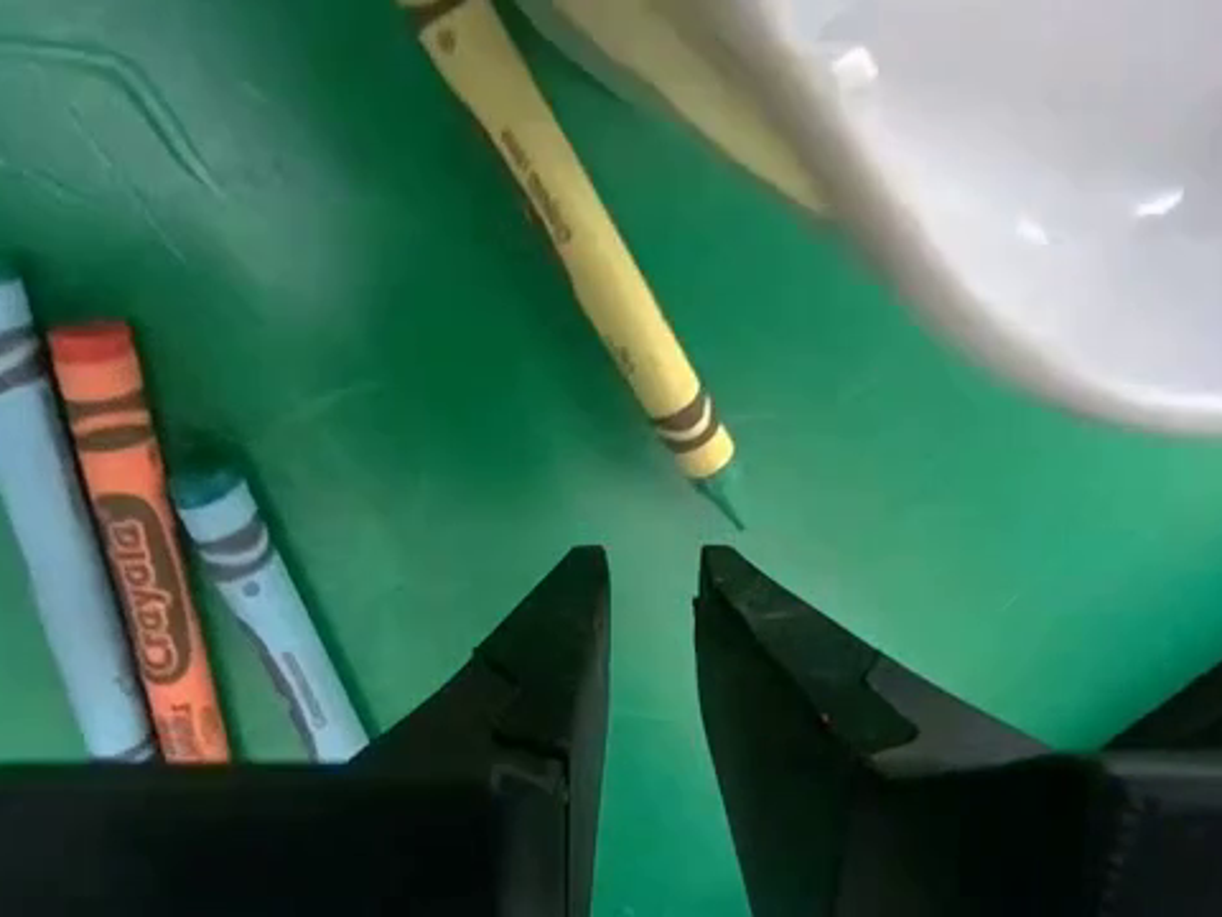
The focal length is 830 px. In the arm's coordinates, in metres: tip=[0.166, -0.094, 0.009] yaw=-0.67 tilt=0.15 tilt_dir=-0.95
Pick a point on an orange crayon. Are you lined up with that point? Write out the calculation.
Orange crayon: at (143, 574)
Going straight down, the gripper lands at: (637, 518)
Offset right in the image ≈ -0.067 m
Offset up in the image ≈ 0.003 m
Image right, in the arm's axes = (cos(yaw), sin(yaw)) = (cos(-0.67), sin(-0.67)) = (0.784, -0.621)
Image up, in the arm's axes = (-sin(yaw), cos(yaw)) = (0.621, 0.784)
Move = offset right × image right + offset up × image up = -0.067 × (0.784, -0.621) + 0.003 × (0.621, 0.784) = (-0.051, 0.044) m
Goal = tip + move = (0.166, -0.094) + (-0.051, 0.044) = (0.115, -0.050) m
Distance to move = √((-0.051)² + 0.044²) = 0.067 m
Lined up (within 0.02 m)? 0.067 ≥ 0.02, so no
